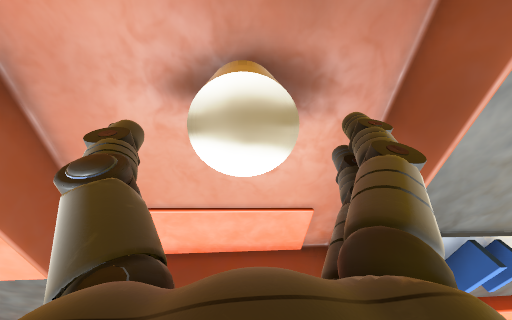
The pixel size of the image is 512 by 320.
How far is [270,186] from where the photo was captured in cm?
31.3

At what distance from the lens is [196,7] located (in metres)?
0.18

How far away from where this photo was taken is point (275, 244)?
39.1cm

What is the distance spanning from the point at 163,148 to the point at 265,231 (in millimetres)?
243

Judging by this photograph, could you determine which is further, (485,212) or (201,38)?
(485,212)

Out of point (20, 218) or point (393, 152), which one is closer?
point (393, 152)

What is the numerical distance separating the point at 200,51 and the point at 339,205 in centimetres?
33.9

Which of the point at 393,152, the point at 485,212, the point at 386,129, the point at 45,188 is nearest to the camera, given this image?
the point at 393,152

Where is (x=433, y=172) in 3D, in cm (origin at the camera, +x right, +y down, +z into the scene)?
(18.9, 1.3, 19.4)

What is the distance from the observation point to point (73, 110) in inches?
8.85

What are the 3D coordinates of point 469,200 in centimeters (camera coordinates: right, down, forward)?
(44.3, 8.4, 37.8)

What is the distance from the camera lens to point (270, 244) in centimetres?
38.9

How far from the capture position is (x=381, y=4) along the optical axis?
189 millimetres

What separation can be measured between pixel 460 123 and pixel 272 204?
0.850 feet

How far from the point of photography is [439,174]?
1.090ft

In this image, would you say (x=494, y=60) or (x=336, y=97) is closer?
(x=494, y=60)

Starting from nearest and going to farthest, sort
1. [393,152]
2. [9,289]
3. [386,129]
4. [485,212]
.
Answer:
[393,152], [386,129], [485,212], [9,289]

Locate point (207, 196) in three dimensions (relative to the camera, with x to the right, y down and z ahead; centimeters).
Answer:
(-8.4, 6.3, 31.6)

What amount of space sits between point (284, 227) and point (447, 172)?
12.35 inches

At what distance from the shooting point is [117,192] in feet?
0.23

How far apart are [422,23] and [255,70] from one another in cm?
21.0

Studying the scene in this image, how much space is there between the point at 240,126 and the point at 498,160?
1.571ft

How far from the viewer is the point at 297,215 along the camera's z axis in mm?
345
